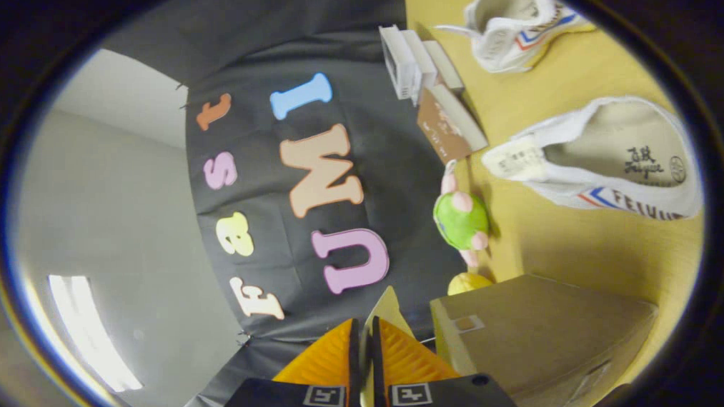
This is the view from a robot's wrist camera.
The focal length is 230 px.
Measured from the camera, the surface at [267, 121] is 97.7 cm away.
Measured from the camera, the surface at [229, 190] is 104.5 cm away.
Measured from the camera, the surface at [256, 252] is 105.0 cm away.
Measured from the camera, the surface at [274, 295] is 105.6 cm away.
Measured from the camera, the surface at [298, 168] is 97.5 cm away.
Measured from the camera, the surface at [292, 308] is 104.1 cm away.
